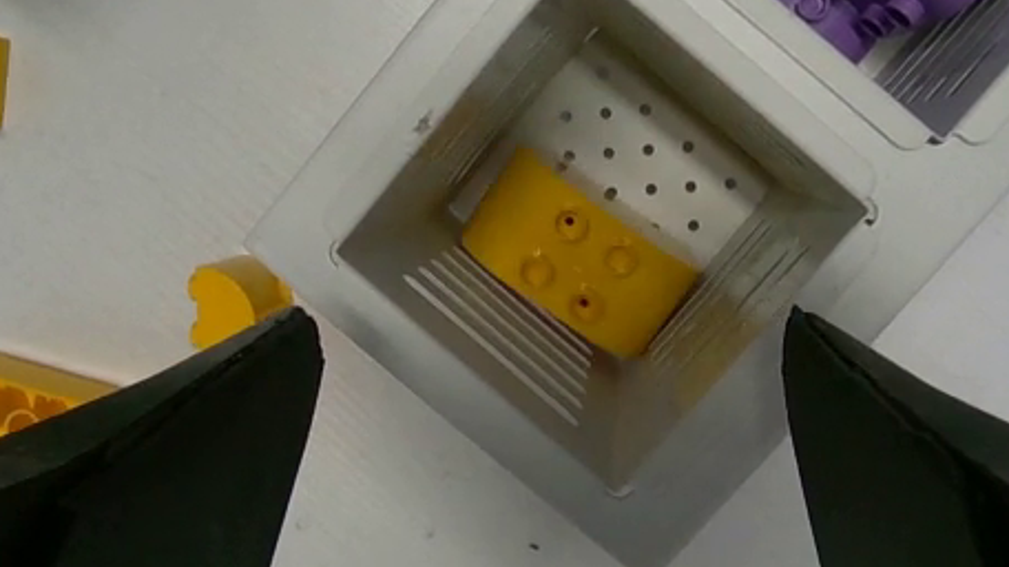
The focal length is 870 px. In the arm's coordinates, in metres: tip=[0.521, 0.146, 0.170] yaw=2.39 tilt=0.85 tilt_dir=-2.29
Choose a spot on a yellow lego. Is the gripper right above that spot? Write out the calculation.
Yellow lego: at (576, 273)
Where the gripper would land: (577, 281)
Gap right in the image ≈ -0.001 m
Gap up in the image ≈ 0.002 m
Image right, in the arm's axes = (cos(yaw), sin(yaw)) = (cos(2.39), sin(2.39)) = (-0.731, 0.683)
Image up, in the arm's axes = (-sin(yaw), cos(yaw)) = (-0.683, -0.731)
Move = gap right × image right + gap up × image up = -0.001 × (-0.731, 0.683) + 0.002 × (-0.683, -0.731) = (-0.001, -0.002) m
Goal = tip + move = (0.521, 0.146) + (-0.001, -0.002) = (0.520, 0.144) m
Length of the move = √((-0.001)² + (-0.002)²) = 0.002 m
Lined up (within 0.02 m)? 0.002 < 0.02, so yes
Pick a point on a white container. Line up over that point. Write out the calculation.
White container: at (412, 162)
Where the gripper would land: (577, 281)
Gap right in the image ≈ -0.030 m
Gap up in the image ≈ 0.029 m
Image right, in the arm's axes = (cos(yaw), sin(yaw)) = (cos(2.39), sin(2.39)) = (-0.731, 0.683)
Image up, in the arm's axes = (-sin(yaw), cos(yaw)) = (-0.683, -0.731)
Move = gap right × image right + gap up × image up = -0.030 × (-0.731, 0.683) + 0.029 × (-0.683, -0.731) = (0.002, -0.042) m
Goal = tip + move = (0.521, 0.146) + (0.002, -0.042) = (0.523, 0.104) m
Length of the move = √(0.002² + (-0.042)²) = 0.042 m
Lined up already (within 0.02 m)? 0.042 ≥ 0.02, so no
